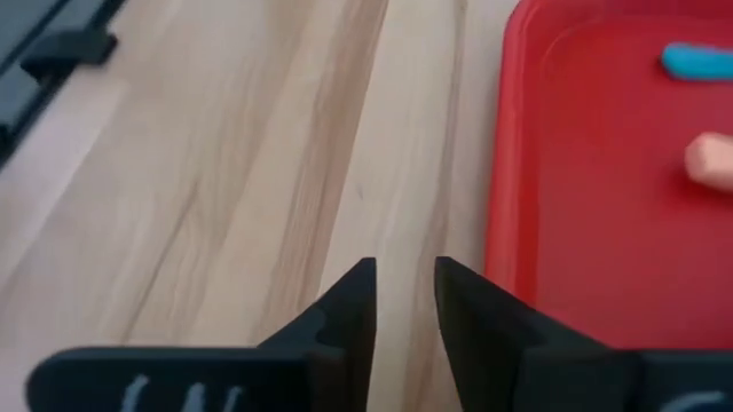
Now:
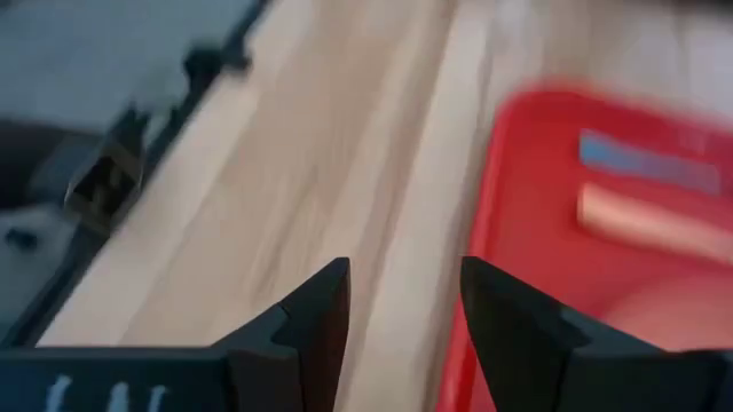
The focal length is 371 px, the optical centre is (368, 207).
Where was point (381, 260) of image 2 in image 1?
hidden
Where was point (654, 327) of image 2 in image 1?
out of view
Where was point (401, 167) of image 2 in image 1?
[335, 149]
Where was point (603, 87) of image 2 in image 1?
out of view
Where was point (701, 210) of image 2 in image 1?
out of view
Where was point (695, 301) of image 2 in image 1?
out of view
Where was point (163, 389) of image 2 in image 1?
on the gripper
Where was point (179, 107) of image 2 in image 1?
[18, 123]
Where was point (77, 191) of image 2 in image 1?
out of view
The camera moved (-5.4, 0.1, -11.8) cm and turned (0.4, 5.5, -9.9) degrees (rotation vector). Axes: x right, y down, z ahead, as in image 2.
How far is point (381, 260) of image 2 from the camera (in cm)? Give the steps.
Same point in image 1: hidden, so can't triangulate
Depth by eye ≈ 25.7 cm
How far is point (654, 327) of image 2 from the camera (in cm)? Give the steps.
Same point in image 1: out of view, so can't triangulate
Depth by eye ≈ 22.4 cm
